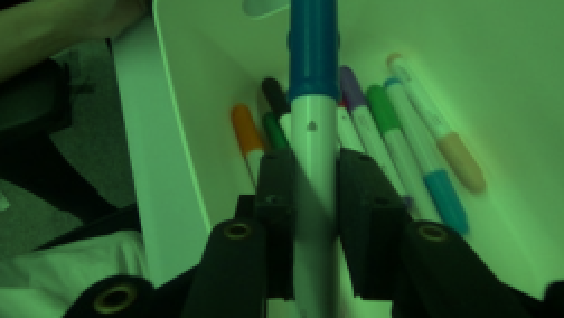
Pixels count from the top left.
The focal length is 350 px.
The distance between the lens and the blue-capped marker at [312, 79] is 4.1 in.
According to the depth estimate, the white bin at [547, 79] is 7.4 in from the camera.
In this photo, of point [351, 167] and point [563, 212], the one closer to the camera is point [351, 167].
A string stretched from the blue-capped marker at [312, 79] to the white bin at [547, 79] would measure 6.4 in.
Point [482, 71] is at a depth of 9.2 in.
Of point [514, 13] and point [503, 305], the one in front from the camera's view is point [503, 305].
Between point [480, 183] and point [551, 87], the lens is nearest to point [551, 87].
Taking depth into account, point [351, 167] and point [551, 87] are 6.6 in apart.
